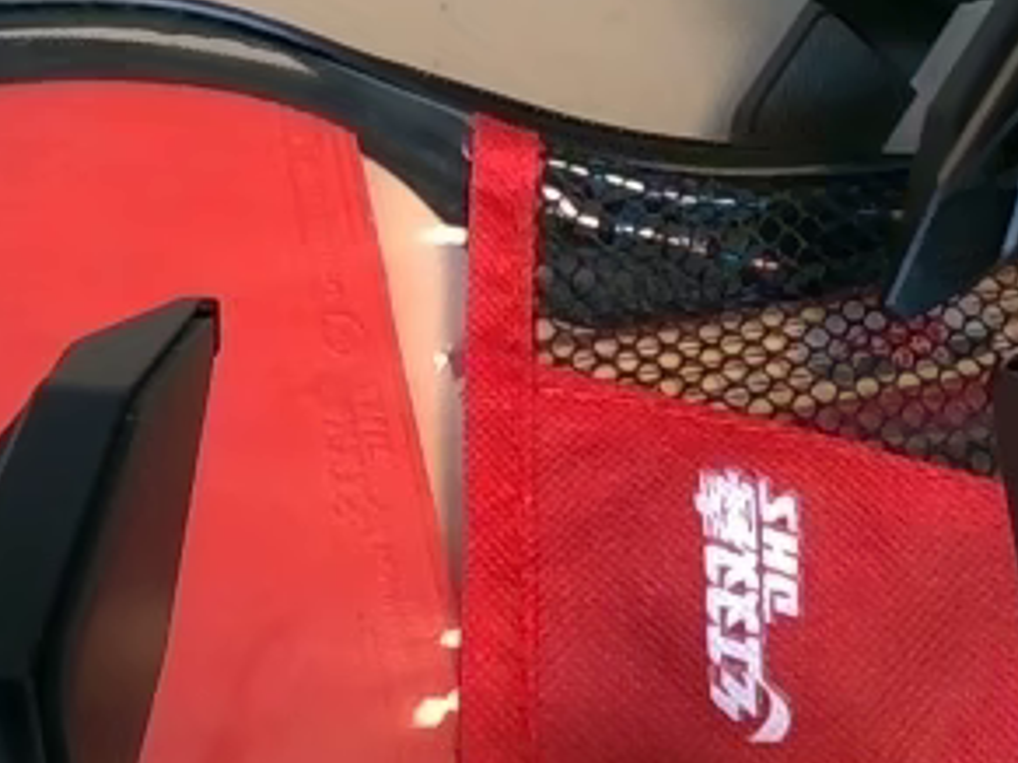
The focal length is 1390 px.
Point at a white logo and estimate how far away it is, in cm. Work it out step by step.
Position in the image: (750, 526)
Endpoints: (708, 607), (799, 607)
Span in the image = 799 - 708 = 91 px
Actual span ≈ 1.3 cm
Depth = focal length · actual span / span in the image = 1390 · 1.3 / 91 = 19.9 cm
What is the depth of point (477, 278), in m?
0.222
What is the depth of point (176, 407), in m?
0.113
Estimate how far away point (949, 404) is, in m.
0.221
